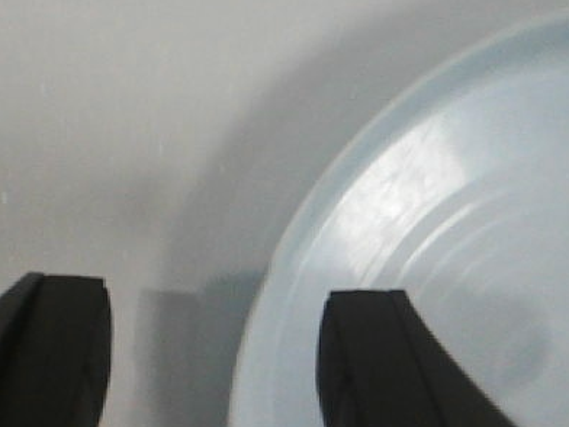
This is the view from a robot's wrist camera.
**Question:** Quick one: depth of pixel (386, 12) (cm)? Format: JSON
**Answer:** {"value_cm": 16.6}

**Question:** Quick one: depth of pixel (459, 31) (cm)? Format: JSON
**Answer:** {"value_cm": 17.2}

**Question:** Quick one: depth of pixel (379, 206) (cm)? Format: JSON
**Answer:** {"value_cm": 17.6}

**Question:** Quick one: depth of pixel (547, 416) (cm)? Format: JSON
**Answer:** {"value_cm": 21.0}

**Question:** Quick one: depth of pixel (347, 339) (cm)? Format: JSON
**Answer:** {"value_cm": 10.3}

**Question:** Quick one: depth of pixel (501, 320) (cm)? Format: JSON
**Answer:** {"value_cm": 19.6}

